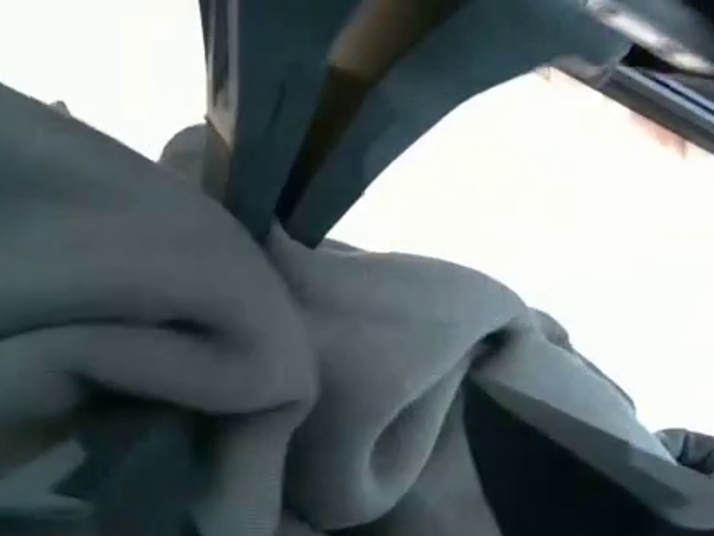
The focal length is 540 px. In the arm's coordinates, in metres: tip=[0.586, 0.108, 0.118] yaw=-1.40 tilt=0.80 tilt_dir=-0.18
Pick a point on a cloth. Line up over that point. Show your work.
Cloth: at (84, 333)
Spot straight below the gripper: (327, 400)
Error right in the picture ≈ -0.049 m
Error up in the picture ≈ 0.008 m
Picture right, in the arm's axes = (cos(yaw), sin(yaw)) = (cos(-1.40), sin(-1.40)) = (0.170, -0.985)
Picture up, in the arm's axes = (-sin(yaw), cos(yaw)) = (0.985, 0.170)
Move = error right × picture right + error up × picture up = -0.049 × (0.170, -0.985) + 0.008 × (0.985, 0.170) = (0.000, 0.050) m
Target = tip + move = (0.586, 0.108) + (0.000, 0.050) = (0.586, 0.158) m
Distance to move = √(0.000² + 0.050²) = 0.050 m
Lined up already (within 0.02 m)? 0.050 ≥ 0.02, so no
